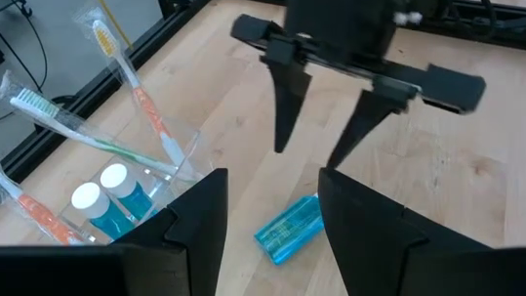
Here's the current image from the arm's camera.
To get the white cap at (89, 199) out of the picture by the shortest sideways route, do I slide it right or left? left
Do you agree or disagree: the gripper isn't to the right of the white cap at (89, 199) in the wrist camera image. disagree
